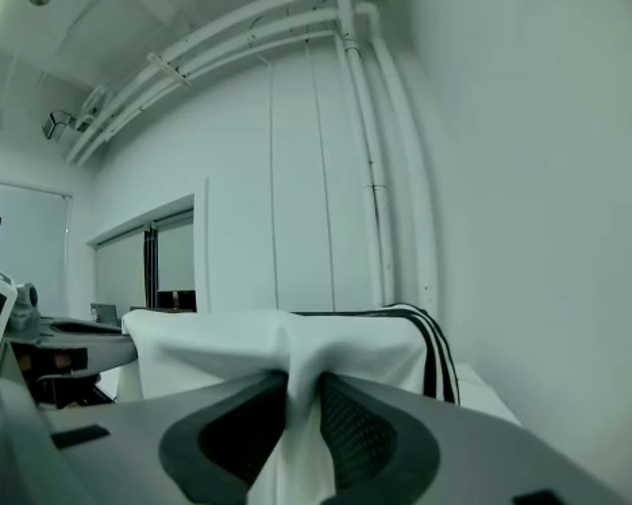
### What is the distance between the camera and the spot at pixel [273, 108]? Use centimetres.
117.0 cm

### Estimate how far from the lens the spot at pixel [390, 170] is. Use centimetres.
97.2 cm

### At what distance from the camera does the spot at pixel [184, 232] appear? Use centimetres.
144.9 cm

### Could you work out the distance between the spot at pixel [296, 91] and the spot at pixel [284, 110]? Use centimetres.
16.2 cm

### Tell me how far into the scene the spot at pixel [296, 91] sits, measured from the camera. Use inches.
45.0 in

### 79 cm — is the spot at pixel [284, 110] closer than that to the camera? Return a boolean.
False

